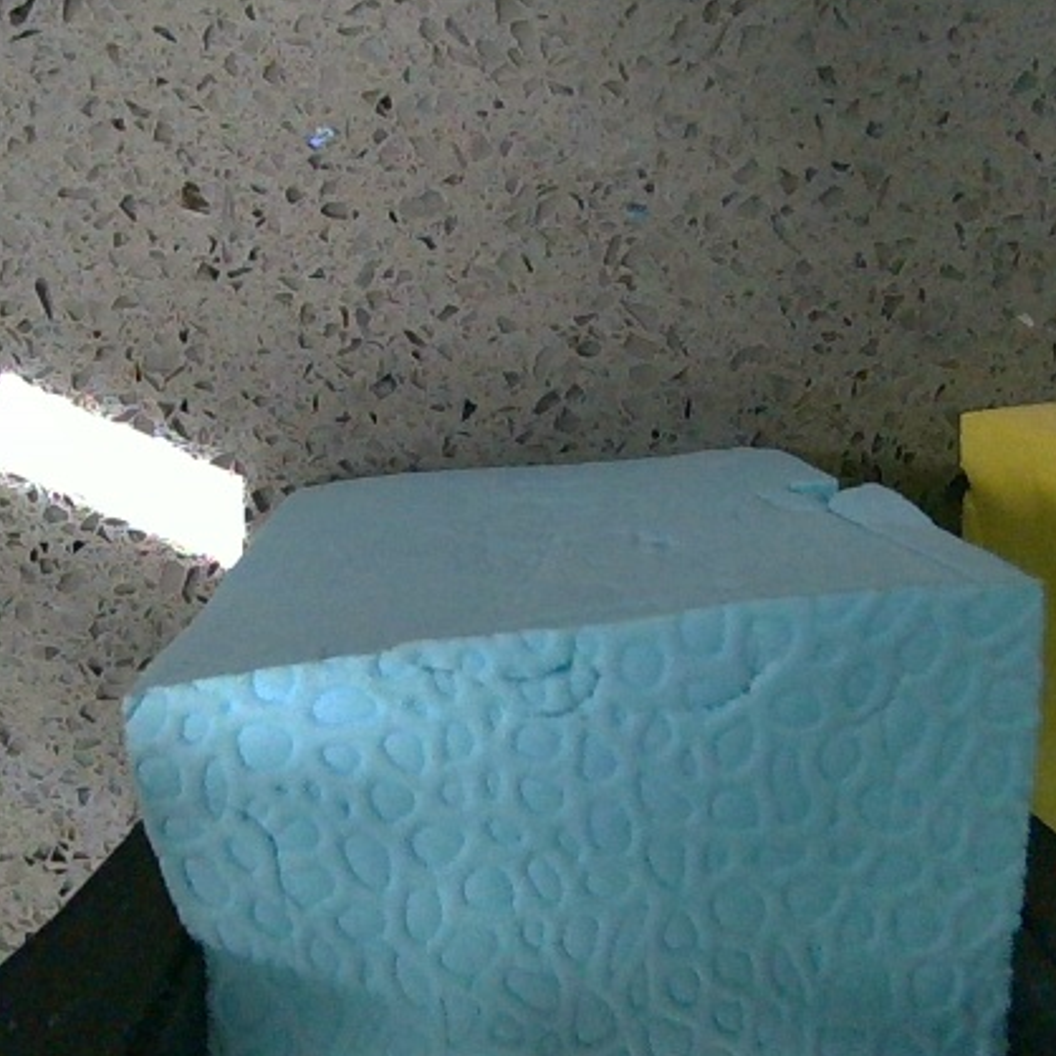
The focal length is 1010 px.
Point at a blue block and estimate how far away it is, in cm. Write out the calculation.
Pixel: (635, 756)
Edges: (132, 754), (1032, 754)
Size in pixels = 1032 − 132 = 900 px
Real size ≈ 5.7 cm
Depth = focal length × real size ÷ size in pixels = 1010 × 5.7 ÷ 900 = 6.4 cm
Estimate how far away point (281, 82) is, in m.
0.111
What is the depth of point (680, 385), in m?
0.116
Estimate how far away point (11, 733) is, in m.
0.124
